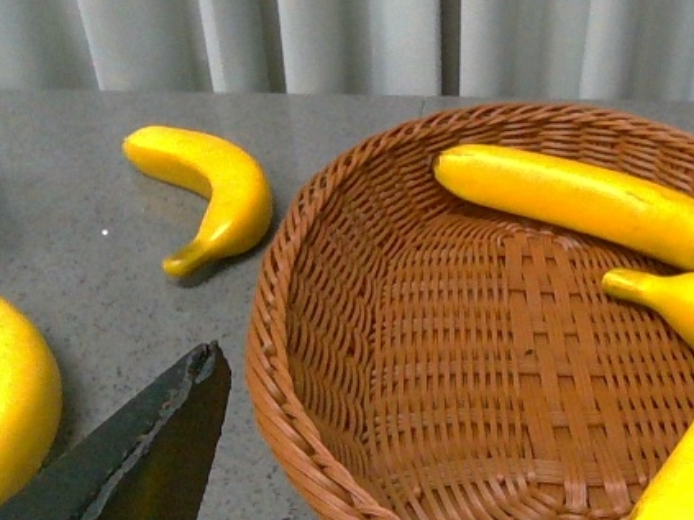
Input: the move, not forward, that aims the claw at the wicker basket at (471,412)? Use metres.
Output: 0.014 right and 0.146 down
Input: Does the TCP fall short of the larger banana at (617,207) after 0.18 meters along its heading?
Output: yes
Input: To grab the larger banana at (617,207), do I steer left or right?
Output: right
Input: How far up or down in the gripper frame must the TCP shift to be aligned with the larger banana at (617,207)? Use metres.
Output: 0.111 down
